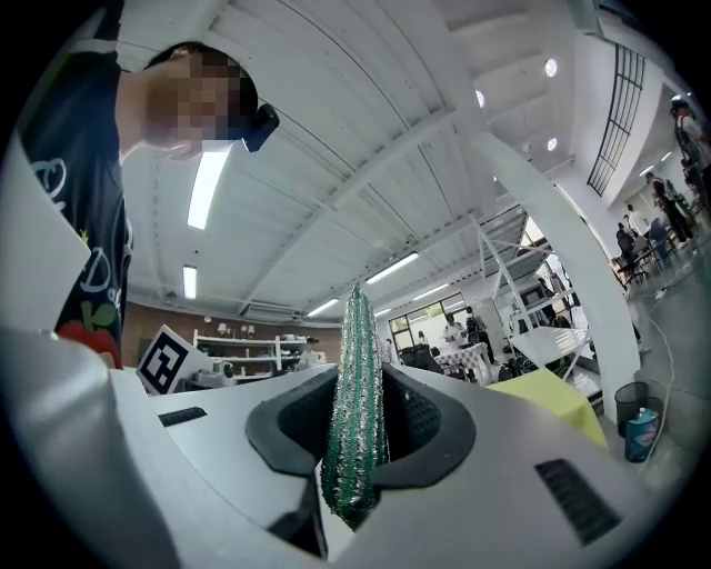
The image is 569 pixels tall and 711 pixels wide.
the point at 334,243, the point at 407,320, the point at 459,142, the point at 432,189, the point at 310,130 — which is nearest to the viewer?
the point at 310,130

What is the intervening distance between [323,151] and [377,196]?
3.005ft

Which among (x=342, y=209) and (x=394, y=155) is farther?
(x=342, y=209)

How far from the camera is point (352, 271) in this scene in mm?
3815

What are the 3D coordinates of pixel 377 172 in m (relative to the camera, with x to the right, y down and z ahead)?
(0.134, -1.169, 1.583)

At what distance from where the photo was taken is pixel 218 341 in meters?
2.980

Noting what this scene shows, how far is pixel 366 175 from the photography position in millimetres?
1594

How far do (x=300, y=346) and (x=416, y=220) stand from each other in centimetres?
451.7

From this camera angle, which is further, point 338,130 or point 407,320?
point 407,320

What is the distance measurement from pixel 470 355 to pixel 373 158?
3121 millimetres

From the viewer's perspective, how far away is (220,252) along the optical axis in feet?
7.472

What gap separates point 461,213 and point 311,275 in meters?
3.260

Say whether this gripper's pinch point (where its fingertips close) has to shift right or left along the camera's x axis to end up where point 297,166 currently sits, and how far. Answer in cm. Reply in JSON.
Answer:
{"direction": "left", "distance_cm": 72.2}

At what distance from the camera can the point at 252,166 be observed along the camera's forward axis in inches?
53.80

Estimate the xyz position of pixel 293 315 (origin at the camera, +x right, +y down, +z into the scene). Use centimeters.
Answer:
(-210.1, 95.1, 470.9)

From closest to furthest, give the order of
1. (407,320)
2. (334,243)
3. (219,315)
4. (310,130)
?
(310,130) → (334,243) → (219,315) → (407,320)

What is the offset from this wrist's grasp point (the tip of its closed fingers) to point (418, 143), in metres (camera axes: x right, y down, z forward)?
(0.537, -1.429, 1.223)

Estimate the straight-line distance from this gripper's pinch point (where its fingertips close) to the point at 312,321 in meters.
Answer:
5.732

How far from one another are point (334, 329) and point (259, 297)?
2.982m

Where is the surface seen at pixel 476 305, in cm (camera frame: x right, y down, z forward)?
(386.2, 76.1, 515.8)

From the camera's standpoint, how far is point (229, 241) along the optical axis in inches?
84.65

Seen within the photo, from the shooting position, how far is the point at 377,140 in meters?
1.437

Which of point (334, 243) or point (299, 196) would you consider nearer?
point (299, 196)

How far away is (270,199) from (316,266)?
169.0cm

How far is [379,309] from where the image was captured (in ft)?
18.280

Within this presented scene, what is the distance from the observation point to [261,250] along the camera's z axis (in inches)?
99.49

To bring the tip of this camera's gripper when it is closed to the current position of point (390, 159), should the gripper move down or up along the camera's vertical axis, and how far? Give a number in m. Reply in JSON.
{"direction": "up", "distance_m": 1.312}
